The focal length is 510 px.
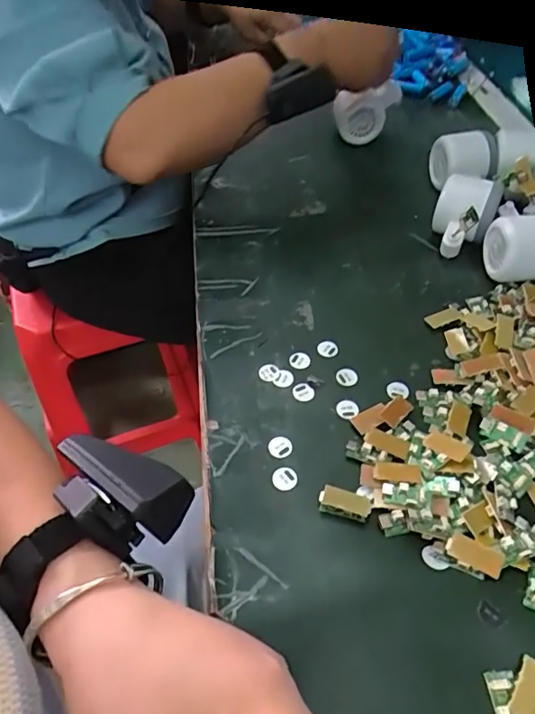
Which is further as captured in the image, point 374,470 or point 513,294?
point 513,294

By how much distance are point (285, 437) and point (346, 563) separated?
9.9 cm

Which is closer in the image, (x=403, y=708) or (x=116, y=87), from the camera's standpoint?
(x=403, y=708)

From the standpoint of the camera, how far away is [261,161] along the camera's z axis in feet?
2.213

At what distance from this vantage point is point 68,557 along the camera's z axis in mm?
223

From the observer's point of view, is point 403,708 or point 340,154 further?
point 340,154

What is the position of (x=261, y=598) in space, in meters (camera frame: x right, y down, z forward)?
(-0.003, 0.141, 0.300)

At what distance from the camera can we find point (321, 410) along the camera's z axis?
39.9 cm

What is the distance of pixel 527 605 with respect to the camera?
0.297 meters

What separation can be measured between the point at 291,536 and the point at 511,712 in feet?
0.478

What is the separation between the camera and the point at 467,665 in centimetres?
28.3

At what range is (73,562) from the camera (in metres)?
0.222

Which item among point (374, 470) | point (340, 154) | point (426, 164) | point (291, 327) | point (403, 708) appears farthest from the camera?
point (340, 154)

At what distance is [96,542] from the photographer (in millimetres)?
231

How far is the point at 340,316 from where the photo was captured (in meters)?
0.468

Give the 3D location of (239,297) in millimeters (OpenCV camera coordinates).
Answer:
(-27, -57, 490)

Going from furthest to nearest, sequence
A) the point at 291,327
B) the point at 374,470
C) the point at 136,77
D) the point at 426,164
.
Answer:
the point at 426,164 → the point at 136,77 → the point at 291,327 → the point at 374,470

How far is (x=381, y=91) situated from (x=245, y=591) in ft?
2.172

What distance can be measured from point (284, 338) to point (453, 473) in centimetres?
18.0

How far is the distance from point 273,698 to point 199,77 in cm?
57.3

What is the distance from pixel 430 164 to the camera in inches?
25.22

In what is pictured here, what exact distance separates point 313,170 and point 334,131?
0.058 m

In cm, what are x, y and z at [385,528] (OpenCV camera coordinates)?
(7.7, 11.1, 33.2)
